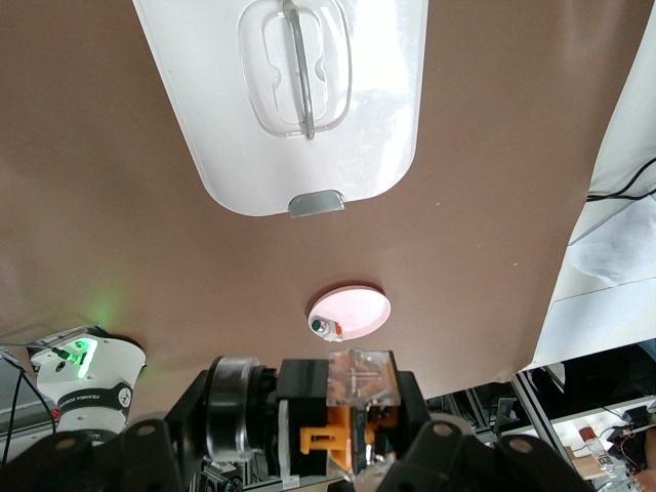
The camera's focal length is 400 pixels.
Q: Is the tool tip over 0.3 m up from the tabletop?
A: Yep
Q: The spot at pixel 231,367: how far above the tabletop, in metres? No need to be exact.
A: Roughly 0.45 m
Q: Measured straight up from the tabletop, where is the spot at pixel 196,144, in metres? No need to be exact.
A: Roughly 0.15 m
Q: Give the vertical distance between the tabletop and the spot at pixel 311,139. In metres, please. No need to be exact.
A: Roughly 0.15 m
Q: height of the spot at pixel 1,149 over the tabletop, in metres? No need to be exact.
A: Roughly 0.00 m
